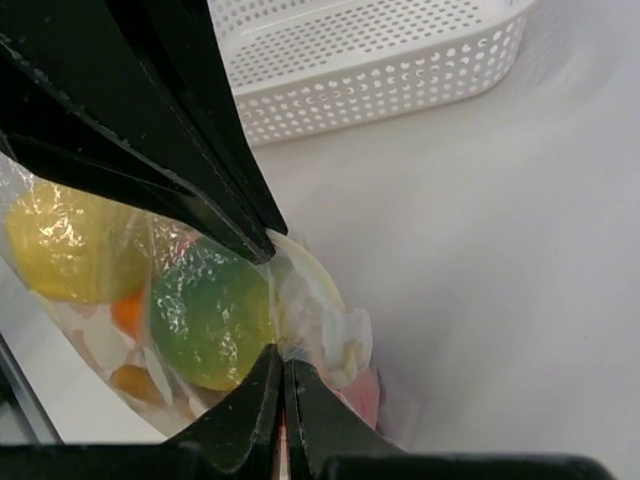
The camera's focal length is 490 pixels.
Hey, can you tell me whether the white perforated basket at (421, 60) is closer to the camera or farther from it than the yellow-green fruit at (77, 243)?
Farther.

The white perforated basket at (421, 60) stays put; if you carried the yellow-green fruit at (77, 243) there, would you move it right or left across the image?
Right.

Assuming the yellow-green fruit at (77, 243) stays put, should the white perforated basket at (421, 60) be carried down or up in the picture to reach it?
Down.

